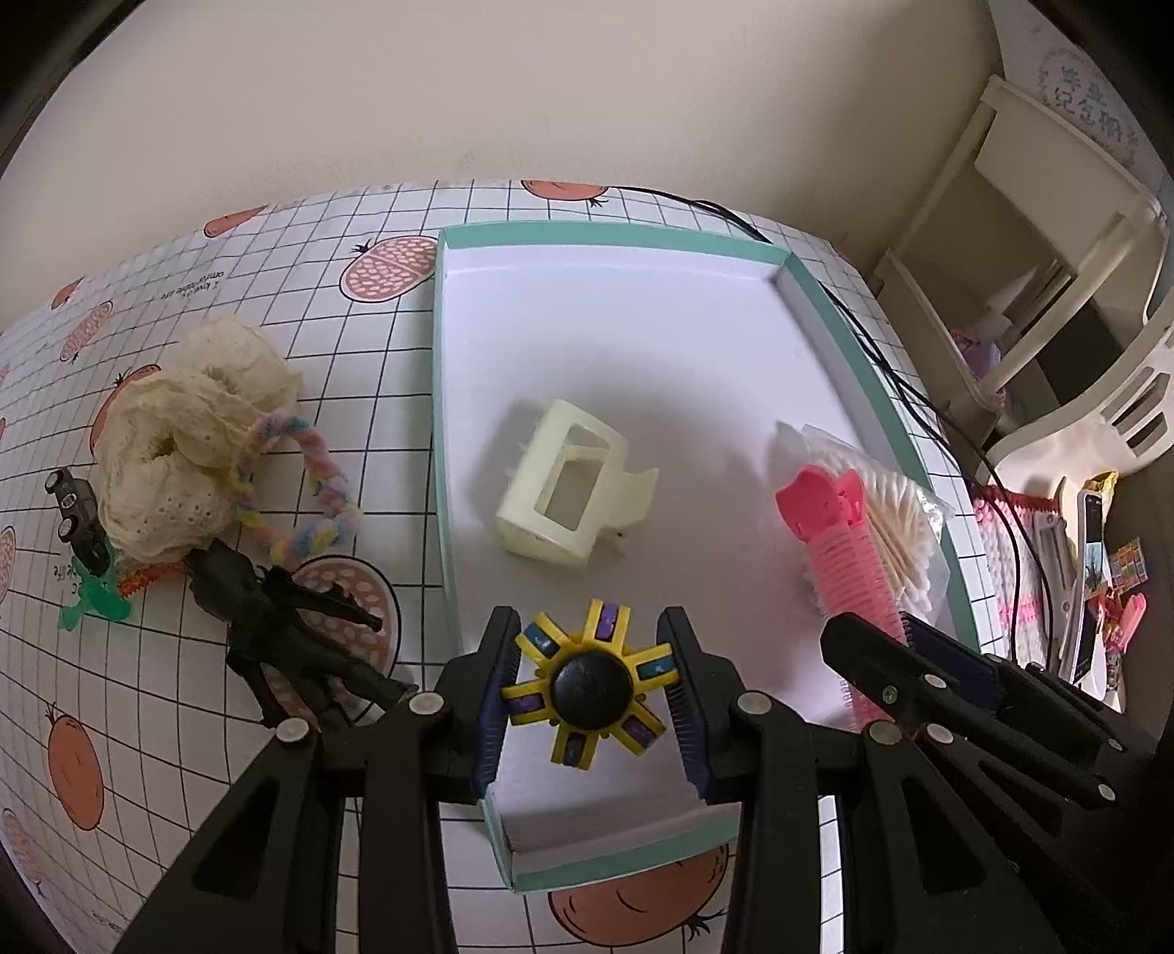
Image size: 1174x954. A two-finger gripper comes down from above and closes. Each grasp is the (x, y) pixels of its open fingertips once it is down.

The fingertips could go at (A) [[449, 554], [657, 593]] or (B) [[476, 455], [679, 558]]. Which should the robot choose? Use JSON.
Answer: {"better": "B", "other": "blocked"}

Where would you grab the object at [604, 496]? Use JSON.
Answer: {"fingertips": [[495, 473], [660, 536]]}

